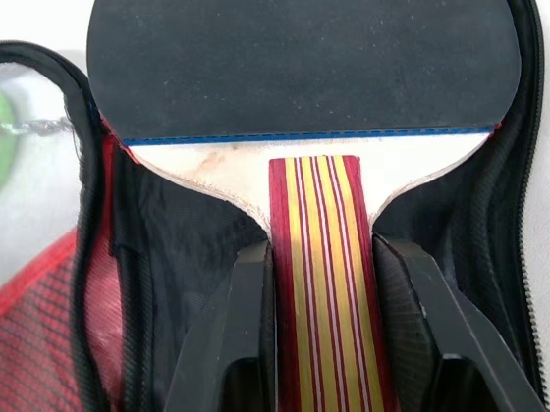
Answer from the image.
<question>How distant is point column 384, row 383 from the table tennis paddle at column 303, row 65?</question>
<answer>3.7 inches.</answer>
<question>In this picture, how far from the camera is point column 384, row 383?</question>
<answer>3.0 inches.</answer>
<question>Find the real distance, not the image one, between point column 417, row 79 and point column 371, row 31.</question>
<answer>0.9 inches.</answer>
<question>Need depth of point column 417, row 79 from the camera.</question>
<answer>4.7 inches.</answer>
